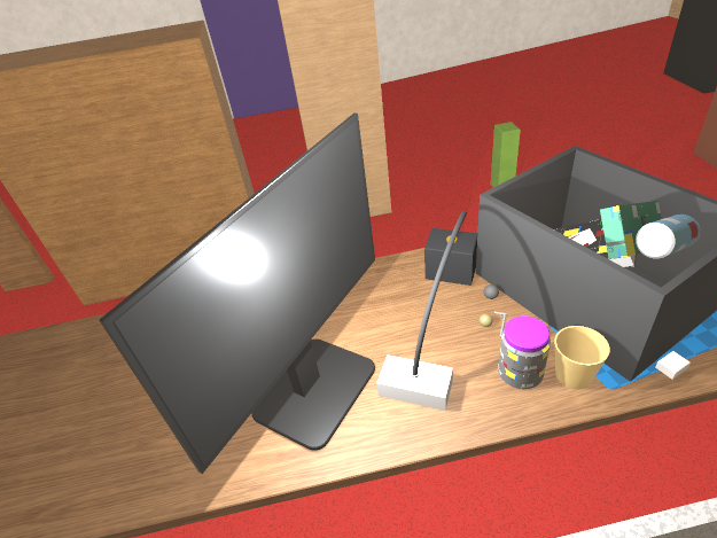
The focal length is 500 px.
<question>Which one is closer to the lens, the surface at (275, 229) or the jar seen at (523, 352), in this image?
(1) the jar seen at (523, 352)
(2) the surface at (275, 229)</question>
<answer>2</answer>
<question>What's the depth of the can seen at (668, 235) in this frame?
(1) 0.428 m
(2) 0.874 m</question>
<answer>2</answer>
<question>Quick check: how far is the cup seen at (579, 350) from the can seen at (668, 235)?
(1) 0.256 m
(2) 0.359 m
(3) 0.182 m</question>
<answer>1</answer>
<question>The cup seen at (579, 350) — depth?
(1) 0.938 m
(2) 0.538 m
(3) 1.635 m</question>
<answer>1</answer>
